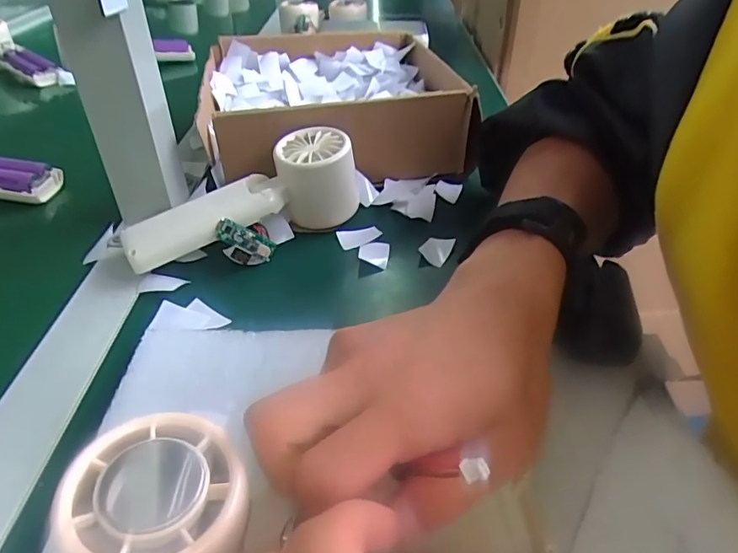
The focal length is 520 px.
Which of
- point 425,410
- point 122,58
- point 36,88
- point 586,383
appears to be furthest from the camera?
point 36,88

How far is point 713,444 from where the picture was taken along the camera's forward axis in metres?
0.230

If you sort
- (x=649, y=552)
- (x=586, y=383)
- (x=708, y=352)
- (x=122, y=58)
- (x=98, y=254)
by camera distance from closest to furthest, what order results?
(x=649, y=552), (x=708, y=352), (x=586, y=383), (x=122, y=58), (x=98, y=254)

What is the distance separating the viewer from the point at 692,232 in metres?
0.239

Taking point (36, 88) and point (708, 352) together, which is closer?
point (708, 352)

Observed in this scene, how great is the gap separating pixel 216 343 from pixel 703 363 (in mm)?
241

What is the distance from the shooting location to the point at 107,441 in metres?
0.169

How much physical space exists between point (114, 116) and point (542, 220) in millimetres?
279

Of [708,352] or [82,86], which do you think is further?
[82,86]

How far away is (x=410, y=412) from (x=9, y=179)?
1.310 ft

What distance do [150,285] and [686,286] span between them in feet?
0.986

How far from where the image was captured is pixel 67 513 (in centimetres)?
15.2

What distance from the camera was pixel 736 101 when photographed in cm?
21.8

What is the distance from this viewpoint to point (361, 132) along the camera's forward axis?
405 mm

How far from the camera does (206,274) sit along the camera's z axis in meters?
0.343

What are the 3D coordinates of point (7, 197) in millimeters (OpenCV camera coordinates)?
(-287, -63, 411)

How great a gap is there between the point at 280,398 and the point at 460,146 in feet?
1.081

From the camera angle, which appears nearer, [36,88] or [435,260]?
[435,260]

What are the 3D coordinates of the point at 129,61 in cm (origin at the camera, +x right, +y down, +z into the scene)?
(-15.0, -13.4, 32.4)

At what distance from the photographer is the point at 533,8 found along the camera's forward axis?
0.650 meters

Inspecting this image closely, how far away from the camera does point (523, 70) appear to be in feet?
2.278

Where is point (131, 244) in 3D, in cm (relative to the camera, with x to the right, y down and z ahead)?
(-15.1, -2.0, 33.0)

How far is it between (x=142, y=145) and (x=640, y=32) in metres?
0.330
